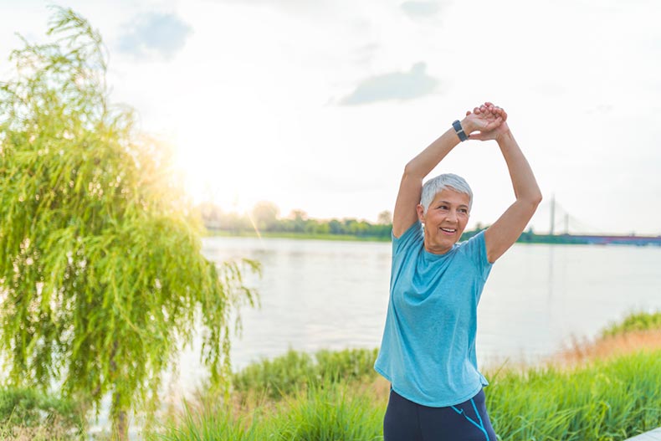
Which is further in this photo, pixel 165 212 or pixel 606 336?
pixel 606 336

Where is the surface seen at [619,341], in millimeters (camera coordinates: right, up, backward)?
(5912, -2481, -11672)

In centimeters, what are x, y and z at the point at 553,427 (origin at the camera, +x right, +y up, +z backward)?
(162, -150, -415)

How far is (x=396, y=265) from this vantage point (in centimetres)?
232

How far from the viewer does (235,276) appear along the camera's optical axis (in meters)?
6.33

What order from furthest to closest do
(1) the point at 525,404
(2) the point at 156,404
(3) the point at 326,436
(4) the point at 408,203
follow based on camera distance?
(2) the point at 156,404 → (1) the point at 525,404 → (3) the point at 326,436 → (4) the point at 408,203

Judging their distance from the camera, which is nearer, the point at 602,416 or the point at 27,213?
the point at 602,416

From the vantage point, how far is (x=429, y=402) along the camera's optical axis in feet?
7.00

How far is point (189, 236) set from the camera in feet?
18.2

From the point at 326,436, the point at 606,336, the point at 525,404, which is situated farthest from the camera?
the point at 606,336

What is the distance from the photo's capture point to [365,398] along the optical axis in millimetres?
4102

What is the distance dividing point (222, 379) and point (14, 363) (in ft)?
6.94

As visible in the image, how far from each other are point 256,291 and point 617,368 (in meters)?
3.95

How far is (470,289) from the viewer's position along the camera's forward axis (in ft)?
6.92

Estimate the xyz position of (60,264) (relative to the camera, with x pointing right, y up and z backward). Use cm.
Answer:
(-241, -40, -511)

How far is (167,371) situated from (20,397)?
144cm

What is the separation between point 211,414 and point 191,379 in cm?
789

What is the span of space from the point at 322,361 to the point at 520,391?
5539mm

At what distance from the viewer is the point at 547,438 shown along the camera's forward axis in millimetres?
4207

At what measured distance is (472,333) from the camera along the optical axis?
2186 millimetres

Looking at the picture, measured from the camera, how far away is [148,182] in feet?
18.9

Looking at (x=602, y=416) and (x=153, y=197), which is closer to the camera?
(x=602, y=416)

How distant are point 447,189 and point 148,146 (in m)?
4.43
